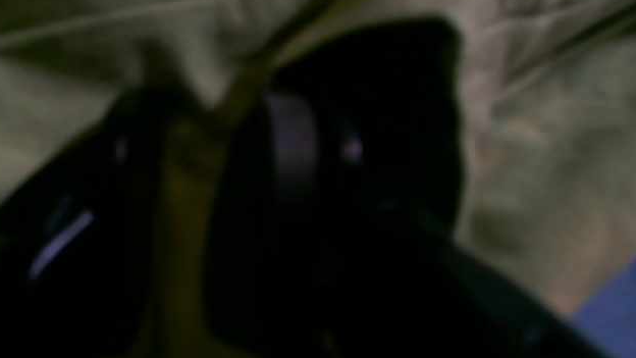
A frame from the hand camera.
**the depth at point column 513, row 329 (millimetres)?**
66mm.

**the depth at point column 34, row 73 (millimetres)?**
105mm.

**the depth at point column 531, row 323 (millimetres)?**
68mm.

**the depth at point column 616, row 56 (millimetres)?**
169mm.

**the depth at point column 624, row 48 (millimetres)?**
170mm.

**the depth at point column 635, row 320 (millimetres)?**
177mm.

